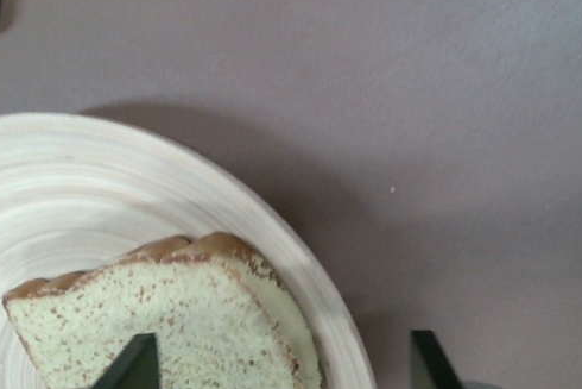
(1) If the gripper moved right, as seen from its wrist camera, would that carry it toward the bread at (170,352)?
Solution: no
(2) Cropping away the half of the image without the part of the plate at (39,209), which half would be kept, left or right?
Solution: left
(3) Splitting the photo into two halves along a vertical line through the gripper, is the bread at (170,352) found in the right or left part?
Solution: left
